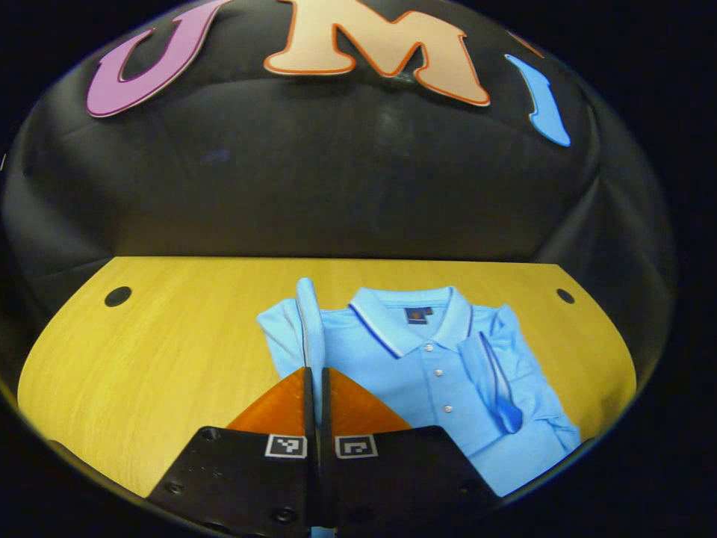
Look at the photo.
Q1. Which is farther from the spot the photo was taken from, the surface at [399, 309] or the surface at [449, 270]?
A1. the surface at [449, 270]

Q2. is the surface at [127, 216] more distant from the lens than the surface at [176, 134]
Write 1 for yes and 0 for no.
A2. 1

Q3. Can you tell how far the surface at [427, 300] is from the camera?
A3. around 29.2 centimetres

